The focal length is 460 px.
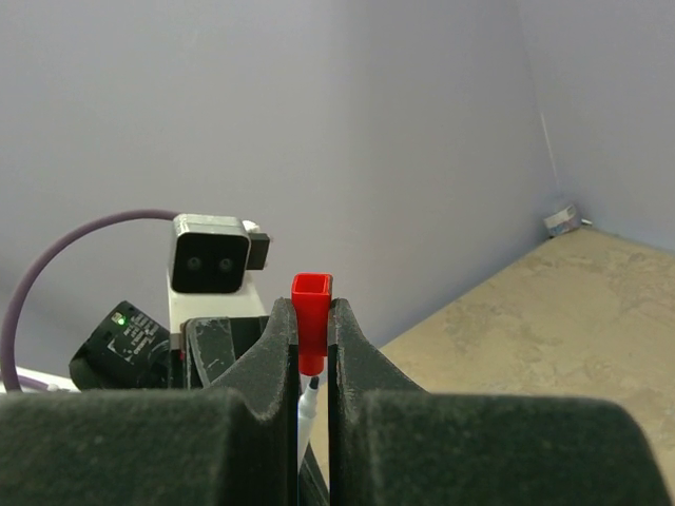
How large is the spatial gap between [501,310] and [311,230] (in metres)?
0.33

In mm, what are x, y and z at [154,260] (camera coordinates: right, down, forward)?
(-274, 12, 669)

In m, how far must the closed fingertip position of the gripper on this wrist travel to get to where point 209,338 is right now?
0.10

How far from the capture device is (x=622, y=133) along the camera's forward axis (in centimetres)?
68.3

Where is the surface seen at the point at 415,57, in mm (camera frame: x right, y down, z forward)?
(119, -303, 713)

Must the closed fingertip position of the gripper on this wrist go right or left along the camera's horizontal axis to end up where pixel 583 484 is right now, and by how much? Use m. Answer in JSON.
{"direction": "right", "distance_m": 0.024}

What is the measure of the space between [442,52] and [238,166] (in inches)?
14.40

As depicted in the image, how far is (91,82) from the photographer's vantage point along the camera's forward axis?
1.909 feet

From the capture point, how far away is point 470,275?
2.836ft

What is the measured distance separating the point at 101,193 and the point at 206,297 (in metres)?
0.45

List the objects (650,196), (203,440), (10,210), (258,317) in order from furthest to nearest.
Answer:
(650,196), (10,210), (258,317), (203,440)

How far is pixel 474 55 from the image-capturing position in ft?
2.44

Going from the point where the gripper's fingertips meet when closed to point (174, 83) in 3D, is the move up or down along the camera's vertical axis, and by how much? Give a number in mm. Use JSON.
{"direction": "up", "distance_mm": 249}

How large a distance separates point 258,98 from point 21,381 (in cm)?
46.3

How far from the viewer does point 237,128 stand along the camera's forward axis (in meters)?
0.66

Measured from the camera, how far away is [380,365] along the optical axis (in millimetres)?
89

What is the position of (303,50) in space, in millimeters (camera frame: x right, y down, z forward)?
(-50, -292, 656)

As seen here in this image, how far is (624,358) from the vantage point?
575mm

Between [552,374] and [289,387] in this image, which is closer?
[289,387]

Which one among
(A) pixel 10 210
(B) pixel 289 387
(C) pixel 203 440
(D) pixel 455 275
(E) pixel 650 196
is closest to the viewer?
(C) pixel 203 440

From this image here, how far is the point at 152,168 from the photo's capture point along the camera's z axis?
0.63m

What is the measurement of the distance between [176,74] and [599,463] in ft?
2.22

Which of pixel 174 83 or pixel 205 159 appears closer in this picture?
pixel 174 83

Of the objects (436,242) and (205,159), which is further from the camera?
(436,242)

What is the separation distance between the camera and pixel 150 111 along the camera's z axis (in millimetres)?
613

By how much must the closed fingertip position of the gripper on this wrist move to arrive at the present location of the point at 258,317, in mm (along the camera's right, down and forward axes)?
(-37, 19, 105)

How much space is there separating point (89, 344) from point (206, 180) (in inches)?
16.14
